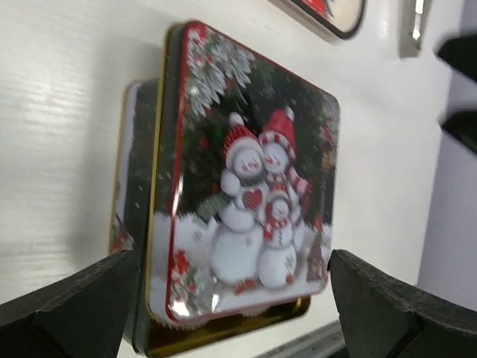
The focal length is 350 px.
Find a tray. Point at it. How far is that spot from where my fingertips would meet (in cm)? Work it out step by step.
Where the fingertips would meet: pixel (232, 256), depth ≈ 14.9 cm
Tray: pixel (242, 192), depth ≈ 22.4 cm
Forward = object depth - fingertip depth = 22.4 - 14.9 = 7.5 cm
Right of the fingertips ≈ 0.3 cm
Down from the fingertips ≈ -3.2 cm
Total distance = √(forward² + right² + down²) = √(7.5² + 0.3² + (-3.2)²) = 8.2 cm
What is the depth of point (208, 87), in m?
0.197
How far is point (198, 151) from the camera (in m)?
0.196
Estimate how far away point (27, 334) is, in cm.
7.5
